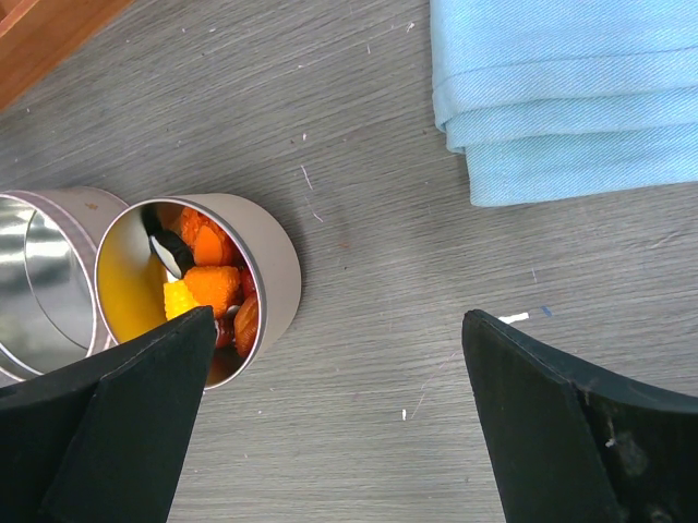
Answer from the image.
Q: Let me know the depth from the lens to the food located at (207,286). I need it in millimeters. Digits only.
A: 260
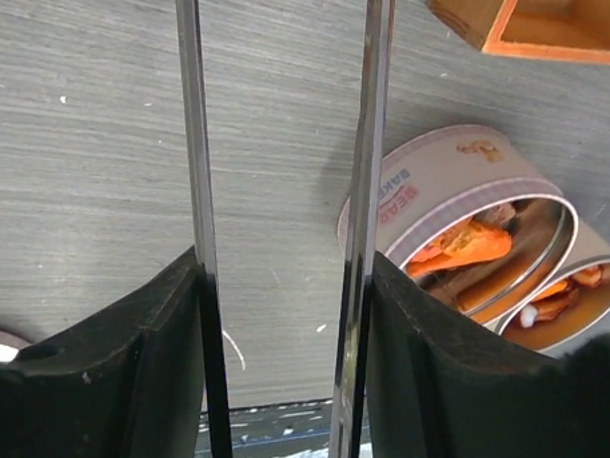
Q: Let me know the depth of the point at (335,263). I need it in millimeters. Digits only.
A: 379
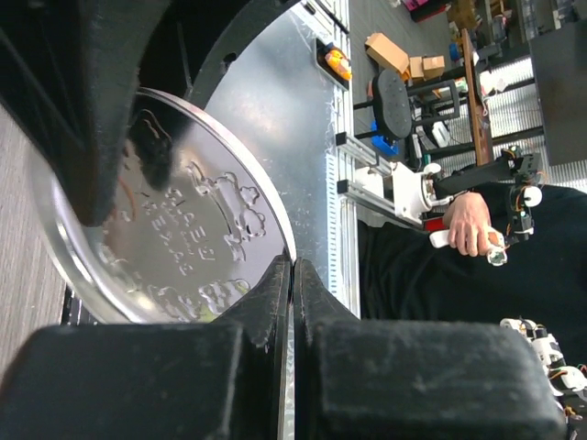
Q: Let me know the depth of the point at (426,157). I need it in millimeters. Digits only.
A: 3919
